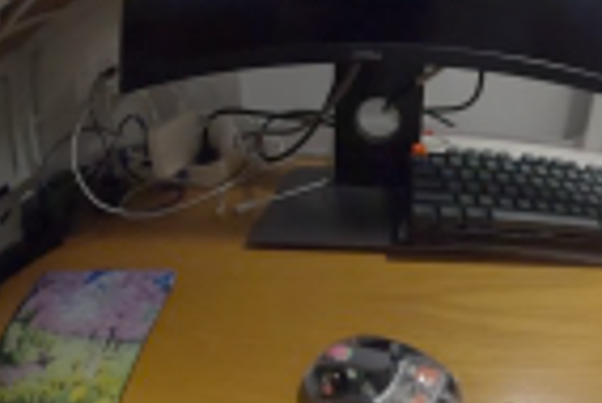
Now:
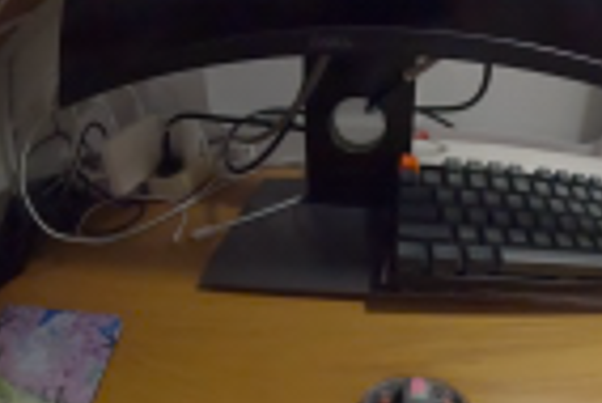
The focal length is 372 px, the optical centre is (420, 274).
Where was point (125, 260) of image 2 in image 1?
[171, 230]
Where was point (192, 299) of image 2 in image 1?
[240, 254]
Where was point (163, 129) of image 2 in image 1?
[202, 123]
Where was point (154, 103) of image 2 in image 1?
[193, 100]
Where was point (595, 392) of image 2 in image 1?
[571, 320]
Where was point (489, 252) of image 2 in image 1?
[483, 212]
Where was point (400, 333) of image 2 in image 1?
[415, 274]
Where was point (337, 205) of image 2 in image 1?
[359, 186]
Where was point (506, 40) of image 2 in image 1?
[492, 53]
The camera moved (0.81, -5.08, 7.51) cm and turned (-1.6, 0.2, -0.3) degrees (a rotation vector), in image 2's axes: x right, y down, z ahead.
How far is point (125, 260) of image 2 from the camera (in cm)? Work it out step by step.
Same point in image 1: (171, 230)
Lens distortion: too large to triangulate
Depth ≈ 29.7 cm
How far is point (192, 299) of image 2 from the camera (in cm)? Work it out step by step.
Same point in image 1: (240, 254)
Lens distortion: too large to triangulate
Depth ≈ 26.9 cm
